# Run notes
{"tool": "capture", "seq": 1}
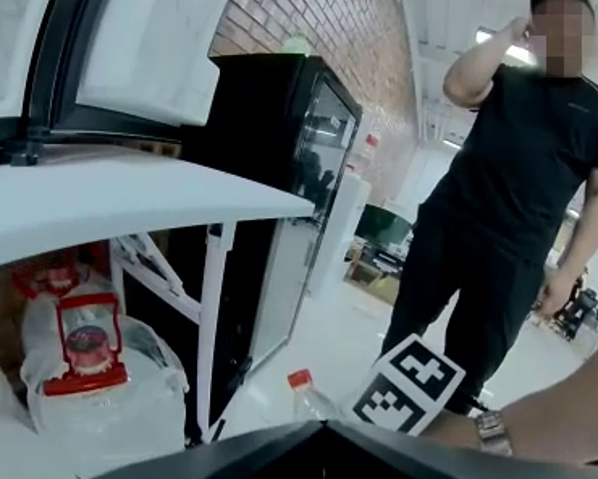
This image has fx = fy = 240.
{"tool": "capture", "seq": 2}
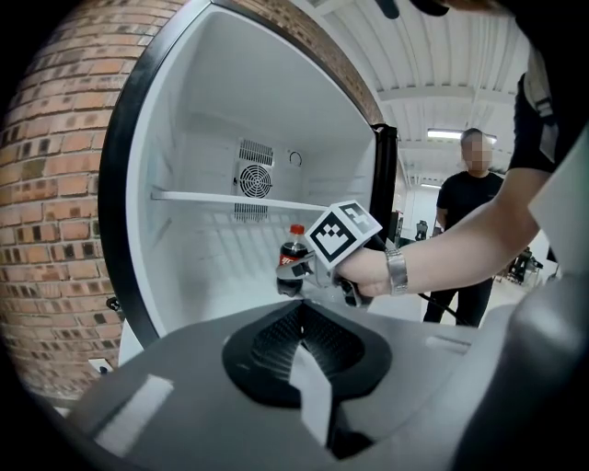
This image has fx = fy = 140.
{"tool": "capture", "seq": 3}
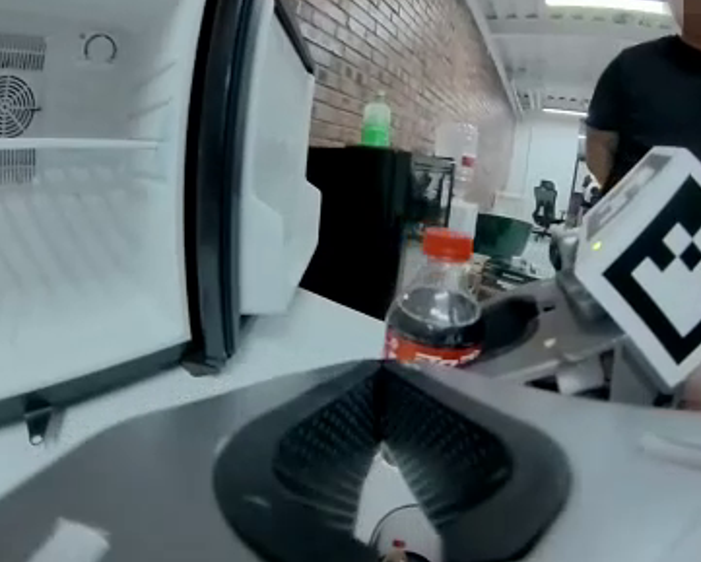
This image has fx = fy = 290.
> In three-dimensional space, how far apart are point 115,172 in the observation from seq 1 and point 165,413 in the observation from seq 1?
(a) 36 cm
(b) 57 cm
(a)
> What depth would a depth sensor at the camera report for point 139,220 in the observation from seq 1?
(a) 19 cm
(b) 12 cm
(b)
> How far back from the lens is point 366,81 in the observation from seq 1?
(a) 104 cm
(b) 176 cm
(b)
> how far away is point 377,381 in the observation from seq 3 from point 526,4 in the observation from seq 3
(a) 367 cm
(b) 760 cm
(a)
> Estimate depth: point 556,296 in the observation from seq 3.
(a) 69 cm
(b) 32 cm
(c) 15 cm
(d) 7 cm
(c)
